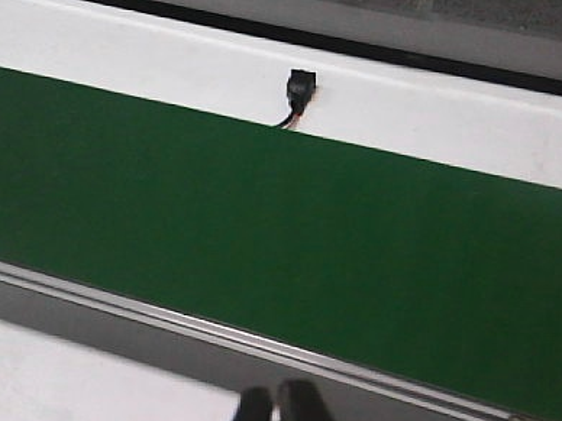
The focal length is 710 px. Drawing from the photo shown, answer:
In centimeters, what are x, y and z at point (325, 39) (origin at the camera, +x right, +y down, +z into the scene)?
(3.8, -14.6, 62.1)

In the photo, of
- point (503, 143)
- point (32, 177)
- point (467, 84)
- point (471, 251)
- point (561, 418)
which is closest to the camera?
point (561, 418)

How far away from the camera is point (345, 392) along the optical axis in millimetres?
361

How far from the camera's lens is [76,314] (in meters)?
0.404

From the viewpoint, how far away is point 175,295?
0.371 m

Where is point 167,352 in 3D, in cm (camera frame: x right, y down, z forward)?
(-6.4, 8.0, 39.9)

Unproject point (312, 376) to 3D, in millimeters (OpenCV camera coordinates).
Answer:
(16, 85, 359)

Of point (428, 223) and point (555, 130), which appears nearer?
point (428, 223)

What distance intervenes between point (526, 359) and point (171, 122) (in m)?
0.257

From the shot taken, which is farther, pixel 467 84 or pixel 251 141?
pixel 467 84

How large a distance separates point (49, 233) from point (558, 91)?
40.2cm

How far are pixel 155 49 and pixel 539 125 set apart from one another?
32.5cm

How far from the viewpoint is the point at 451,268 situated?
0.378 m

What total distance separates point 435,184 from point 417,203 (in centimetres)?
1.8

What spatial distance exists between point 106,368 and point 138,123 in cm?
15.6

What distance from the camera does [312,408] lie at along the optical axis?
0.332 feet

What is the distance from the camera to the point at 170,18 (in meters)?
0.662

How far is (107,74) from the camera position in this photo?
0.611 m

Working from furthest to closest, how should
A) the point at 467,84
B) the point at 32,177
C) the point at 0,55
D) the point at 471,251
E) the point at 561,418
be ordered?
1. the point at 0,55
2. the point at 467,84
3. the point at 32,177
4. the point at 471,251
5. the point at 561,418

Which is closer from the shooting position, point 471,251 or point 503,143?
point 471,251

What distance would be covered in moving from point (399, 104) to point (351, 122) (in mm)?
43

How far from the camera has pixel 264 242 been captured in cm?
39.3

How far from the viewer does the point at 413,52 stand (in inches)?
23.60
